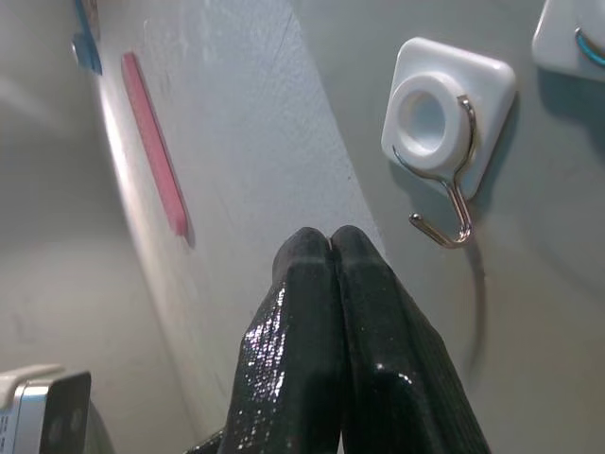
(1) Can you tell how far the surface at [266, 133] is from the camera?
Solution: 23.7 centimeters.
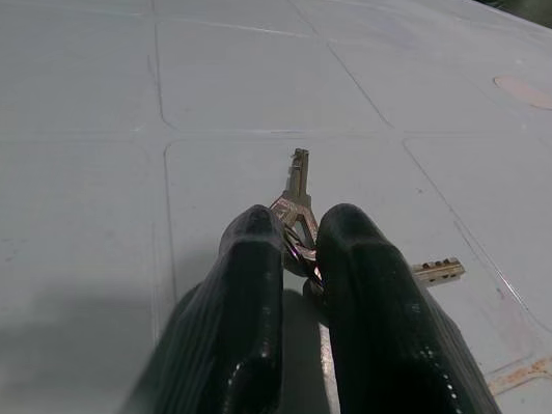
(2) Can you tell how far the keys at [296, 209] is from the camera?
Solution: 13.9 centimeters.
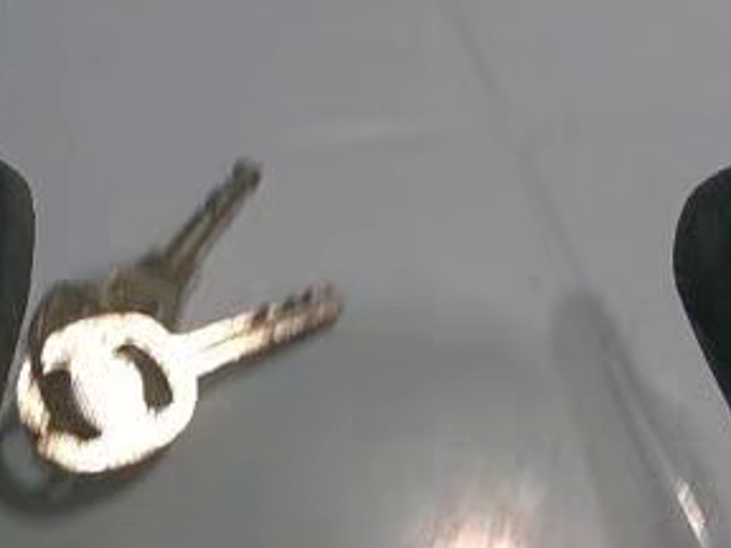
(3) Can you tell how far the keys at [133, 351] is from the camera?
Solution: 15.2 centimeters.
